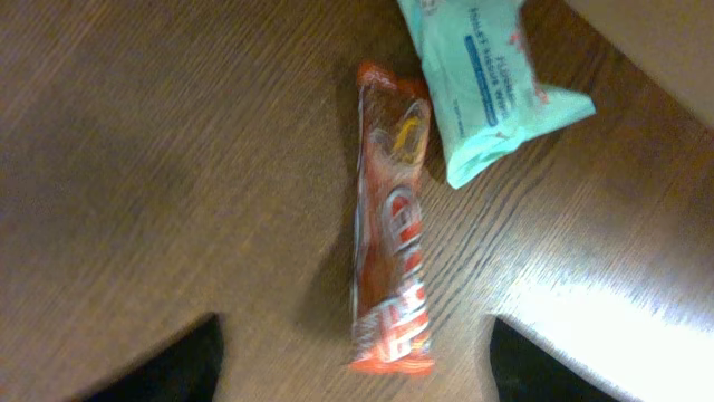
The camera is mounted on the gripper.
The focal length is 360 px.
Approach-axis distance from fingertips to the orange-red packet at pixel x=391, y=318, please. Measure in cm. 8.2 centimetres
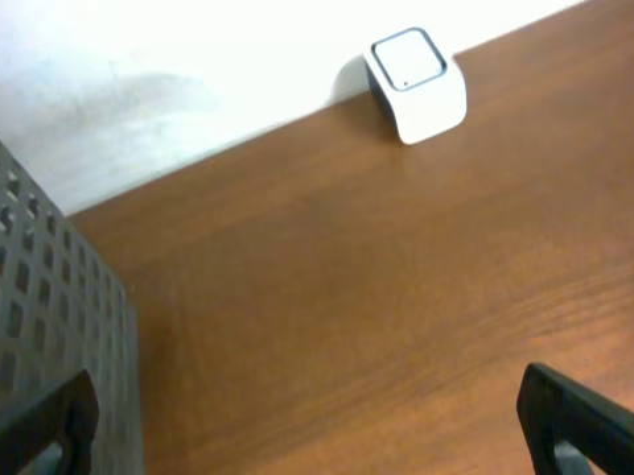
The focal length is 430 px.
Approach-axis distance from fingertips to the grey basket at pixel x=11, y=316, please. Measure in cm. 14.9 centimetres
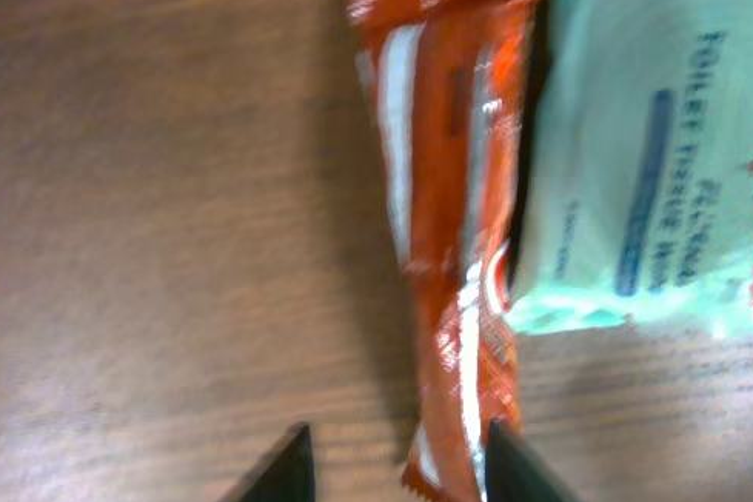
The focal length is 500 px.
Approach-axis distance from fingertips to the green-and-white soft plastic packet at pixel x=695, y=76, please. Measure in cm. 4.0 centimetres
